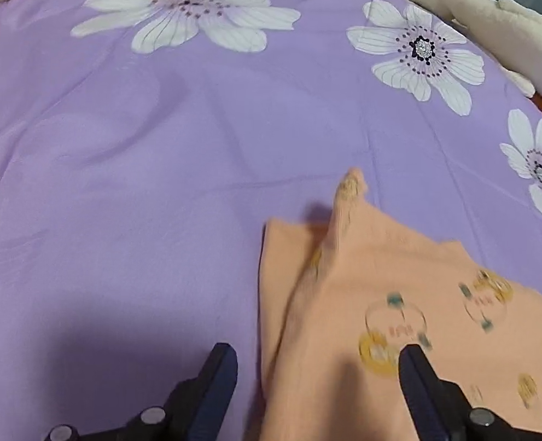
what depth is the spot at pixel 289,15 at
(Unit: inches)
15 inches

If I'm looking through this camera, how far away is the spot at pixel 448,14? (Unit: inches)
23 inches

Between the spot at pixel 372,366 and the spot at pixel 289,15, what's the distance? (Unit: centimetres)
41 centimetres

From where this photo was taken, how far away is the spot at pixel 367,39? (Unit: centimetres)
40 centimetres

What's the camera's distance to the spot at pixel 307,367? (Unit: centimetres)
13 centimetres

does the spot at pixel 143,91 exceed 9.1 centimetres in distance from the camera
Yes

